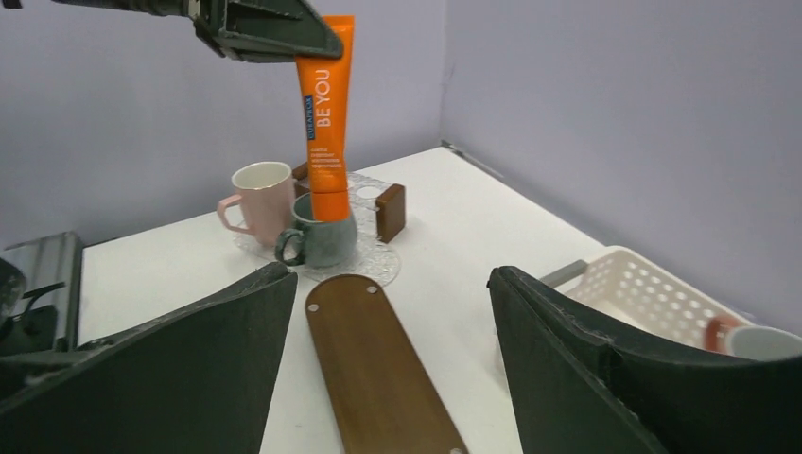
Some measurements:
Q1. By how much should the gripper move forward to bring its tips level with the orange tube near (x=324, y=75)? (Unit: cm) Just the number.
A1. 18.8

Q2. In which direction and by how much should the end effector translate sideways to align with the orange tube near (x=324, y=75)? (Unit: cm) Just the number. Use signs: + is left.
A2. 5.0

